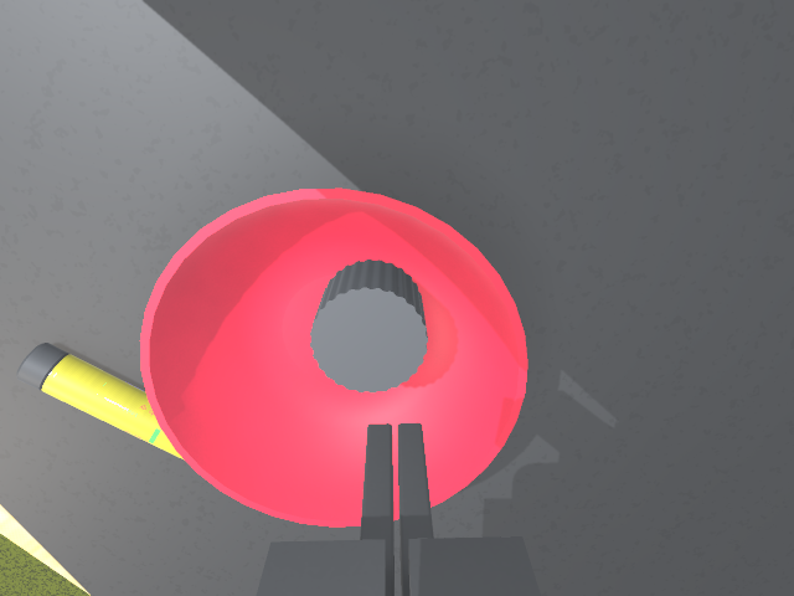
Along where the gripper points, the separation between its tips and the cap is 7 cm.
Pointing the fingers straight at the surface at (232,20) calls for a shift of 5 cm left and 10 cm up.
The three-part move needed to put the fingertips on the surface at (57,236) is 13 cm left, 2 cm up and 10 cm forward.
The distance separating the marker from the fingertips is 16 cm.
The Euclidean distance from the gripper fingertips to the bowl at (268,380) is 12 cm.
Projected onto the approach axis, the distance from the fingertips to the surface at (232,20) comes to 10 cm.
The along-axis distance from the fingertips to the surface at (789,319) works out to 10 cm.
